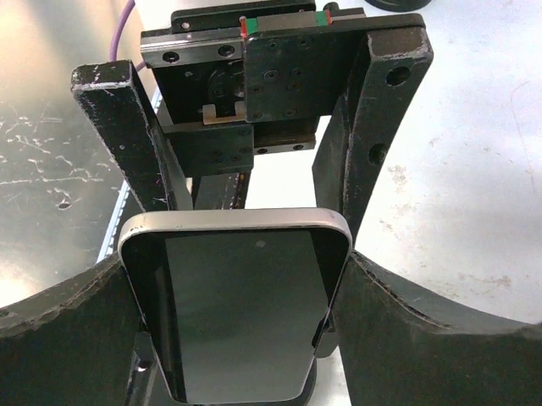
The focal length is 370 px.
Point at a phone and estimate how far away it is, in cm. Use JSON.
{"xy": [235, 271], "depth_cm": 11.4}
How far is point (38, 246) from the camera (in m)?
0.390
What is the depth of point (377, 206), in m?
0.396
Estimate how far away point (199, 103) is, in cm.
16.6
